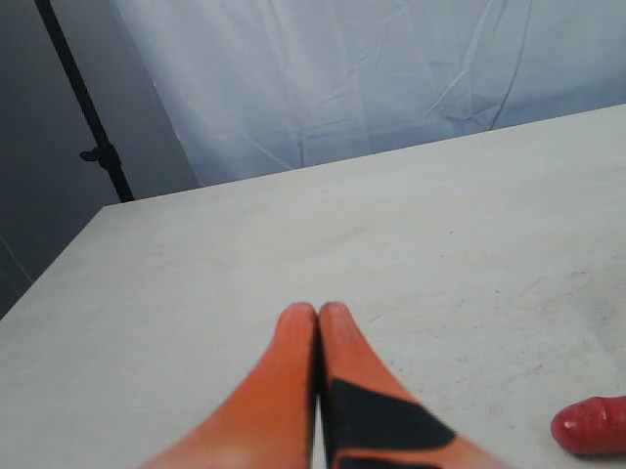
Tell me how to nudge the arm so it's aiming right at the sausage at (590, 427). Round it. Reply in plain English. -> Move 0.14 m right and 0.12 m down to align with the sausage at (590, 427).
How far in front of the end effector tip, along its axis, is the sausage at (590, 427)? Round it. Reply in plain English. -> Something like 0.10 m.
